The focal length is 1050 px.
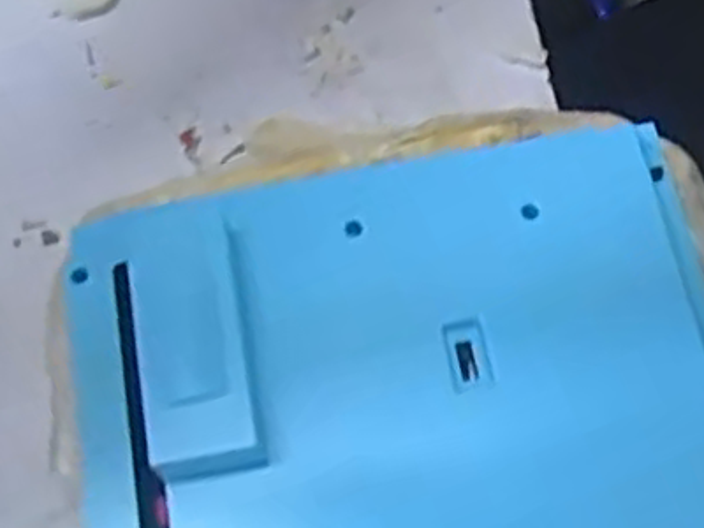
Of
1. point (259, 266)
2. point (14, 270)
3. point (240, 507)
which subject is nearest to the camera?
point (240, 507)

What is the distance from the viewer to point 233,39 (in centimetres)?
36.2

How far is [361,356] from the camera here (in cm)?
25.1

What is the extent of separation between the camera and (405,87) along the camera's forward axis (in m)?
0.350

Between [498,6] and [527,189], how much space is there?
4.50 inches

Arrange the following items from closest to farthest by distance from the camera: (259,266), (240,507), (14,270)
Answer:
(240,507) < (259,266) < (14,270)

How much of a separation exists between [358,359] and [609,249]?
0.224 ft

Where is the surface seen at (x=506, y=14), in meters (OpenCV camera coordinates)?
(0.052, -0.083, 0.356)

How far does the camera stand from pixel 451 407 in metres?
0.245

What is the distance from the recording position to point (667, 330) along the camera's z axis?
0.820 feet

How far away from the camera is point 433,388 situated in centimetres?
24.8

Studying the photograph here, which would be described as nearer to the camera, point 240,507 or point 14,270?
point 240,507

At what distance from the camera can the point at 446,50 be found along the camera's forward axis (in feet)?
1.160

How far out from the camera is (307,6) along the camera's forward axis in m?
0.364

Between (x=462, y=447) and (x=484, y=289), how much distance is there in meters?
0.040

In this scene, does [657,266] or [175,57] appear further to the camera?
[175,57]

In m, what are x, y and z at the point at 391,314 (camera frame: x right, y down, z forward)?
(0.010, 0.012, 0.255)

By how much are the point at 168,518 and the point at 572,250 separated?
11.7 cm

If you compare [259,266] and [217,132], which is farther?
[217,132]

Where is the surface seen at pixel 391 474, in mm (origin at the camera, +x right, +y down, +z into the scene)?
(9, 48, 239)

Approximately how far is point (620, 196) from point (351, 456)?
0.095 meters

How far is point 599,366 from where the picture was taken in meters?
0.247
